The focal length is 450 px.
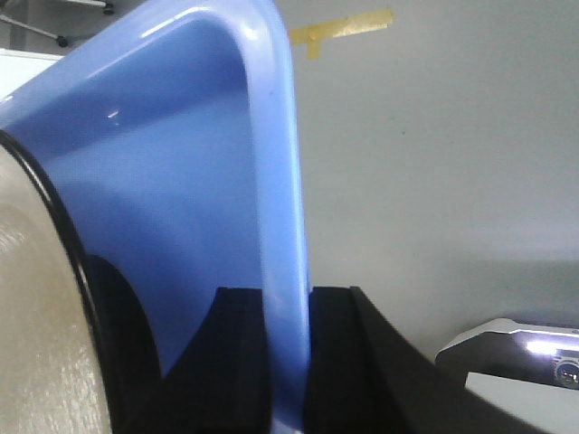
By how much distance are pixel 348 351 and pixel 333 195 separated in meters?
1.101

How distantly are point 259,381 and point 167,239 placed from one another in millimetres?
108

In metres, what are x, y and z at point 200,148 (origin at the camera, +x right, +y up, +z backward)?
(-0.032, 0.019, -0.161)

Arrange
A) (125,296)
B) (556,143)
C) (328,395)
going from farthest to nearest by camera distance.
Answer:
(556,143), (125,296), (328,395)

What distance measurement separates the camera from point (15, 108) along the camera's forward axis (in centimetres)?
19.0

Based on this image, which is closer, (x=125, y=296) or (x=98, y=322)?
(x=98, y=322)

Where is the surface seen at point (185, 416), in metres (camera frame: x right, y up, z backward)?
(-0.016, -0.033, -0.068)

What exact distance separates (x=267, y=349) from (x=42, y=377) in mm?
122

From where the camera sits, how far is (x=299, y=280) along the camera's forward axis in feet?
0.333

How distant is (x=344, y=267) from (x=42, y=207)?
48.34 inches

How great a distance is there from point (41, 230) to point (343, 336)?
0.119 m

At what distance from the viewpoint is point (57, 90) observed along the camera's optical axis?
16.9 cm

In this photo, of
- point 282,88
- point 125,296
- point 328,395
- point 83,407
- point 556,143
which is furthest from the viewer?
point 556,143

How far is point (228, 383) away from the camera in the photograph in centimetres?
7.7

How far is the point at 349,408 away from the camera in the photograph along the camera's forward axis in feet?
0.247

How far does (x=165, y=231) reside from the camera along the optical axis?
0.178 meters

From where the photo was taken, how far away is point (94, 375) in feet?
0.502

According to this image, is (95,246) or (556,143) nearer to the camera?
(95,246)

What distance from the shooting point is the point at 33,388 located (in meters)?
0.175

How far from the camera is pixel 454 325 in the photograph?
1005 millimetres

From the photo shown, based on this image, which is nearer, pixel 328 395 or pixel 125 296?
pixel 328 395

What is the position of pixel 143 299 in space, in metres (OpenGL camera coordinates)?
(-0.063, -0.043, -0.196)

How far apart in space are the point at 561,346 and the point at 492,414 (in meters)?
1.351
